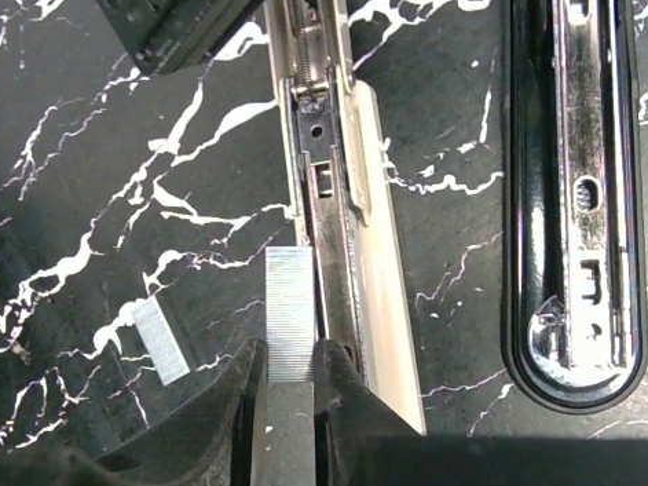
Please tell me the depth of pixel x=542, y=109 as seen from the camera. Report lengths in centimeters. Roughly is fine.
roughly 19 cm
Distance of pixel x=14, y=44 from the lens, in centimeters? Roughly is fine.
roughly 26 cm
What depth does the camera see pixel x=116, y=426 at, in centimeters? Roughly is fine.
roughly 23 cm
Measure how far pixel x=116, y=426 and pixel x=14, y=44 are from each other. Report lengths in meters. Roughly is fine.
roughly 0.17 m
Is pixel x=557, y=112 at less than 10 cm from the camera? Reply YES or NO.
NO
